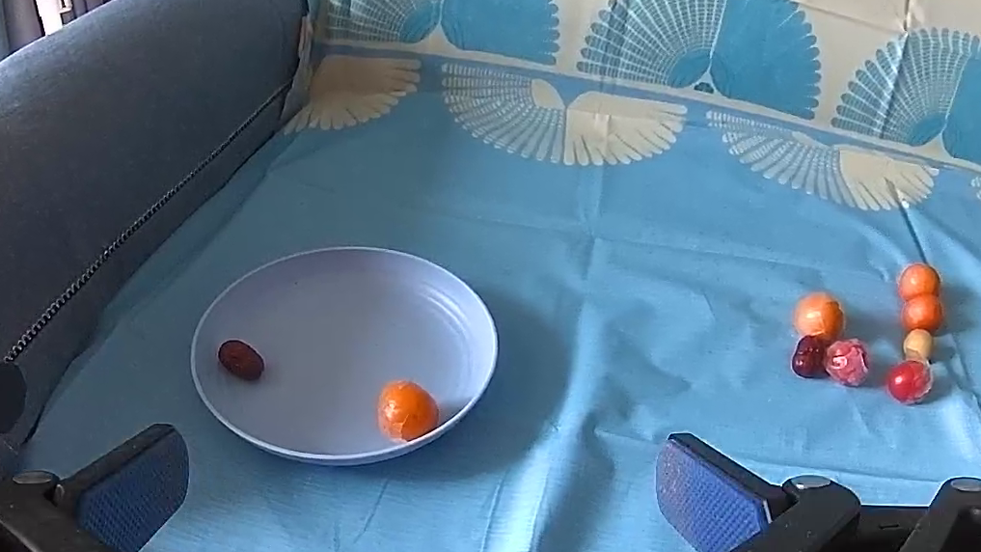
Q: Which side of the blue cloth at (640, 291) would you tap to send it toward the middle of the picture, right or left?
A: right
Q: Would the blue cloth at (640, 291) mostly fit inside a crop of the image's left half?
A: no
